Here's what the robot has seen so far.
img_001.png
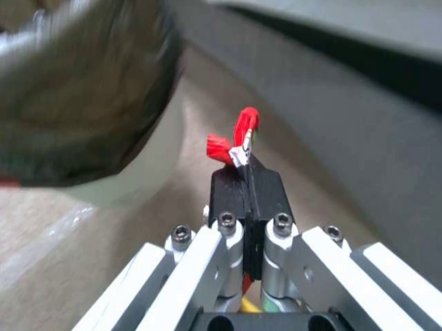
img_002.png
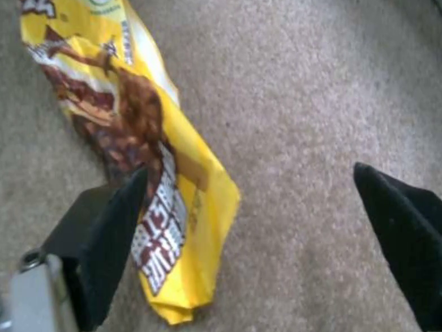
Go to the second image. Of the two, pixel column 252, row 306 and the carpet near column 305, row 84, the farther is the carpet near column 305, row 84.
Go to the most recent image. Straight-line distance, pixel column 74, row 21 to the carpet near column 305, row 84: 7 inches.
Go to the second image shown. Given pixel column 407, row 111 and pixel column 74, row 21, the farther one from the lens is pixel column 407, row 111.
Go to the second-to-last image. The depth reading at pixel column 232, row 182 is 5 inches.
